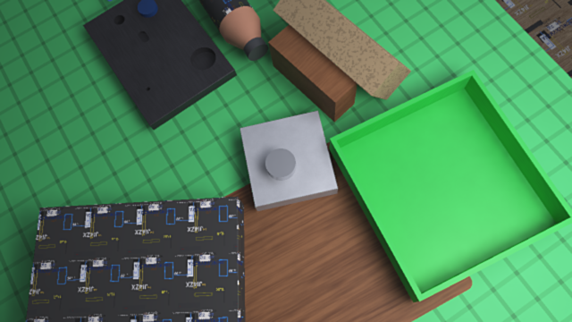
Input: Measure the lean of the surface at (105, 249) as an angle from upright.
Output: about 90°
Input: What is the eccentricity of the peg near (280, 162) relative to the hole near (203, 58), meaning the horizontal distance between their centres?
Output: about 188mm
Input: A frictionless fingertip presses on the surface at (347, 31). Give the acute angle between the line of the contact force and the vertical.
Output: about 29°
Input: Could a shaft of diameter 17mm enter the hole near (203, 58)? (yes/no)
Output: yes
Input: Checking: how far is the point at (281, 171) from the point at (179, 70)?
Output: about 204mm
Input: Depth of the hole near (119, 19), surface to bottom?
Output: about 11mm
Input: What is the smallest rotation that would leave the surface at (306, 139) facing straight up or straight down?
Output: about 0°
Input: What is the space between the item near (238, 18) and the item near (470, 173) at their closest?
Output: about 153mm
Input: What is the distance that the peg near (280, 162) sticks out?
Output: about 13mm
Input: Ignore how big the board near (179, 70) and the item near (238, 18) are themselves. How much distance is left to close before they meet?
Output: about 14mm
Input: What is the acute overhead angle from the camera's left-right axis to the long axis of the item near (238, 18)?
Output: about 59°
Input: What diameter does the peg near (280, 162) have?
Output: about 36mm
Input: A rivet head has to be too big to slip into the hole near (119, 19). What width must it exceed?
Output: about 16mm
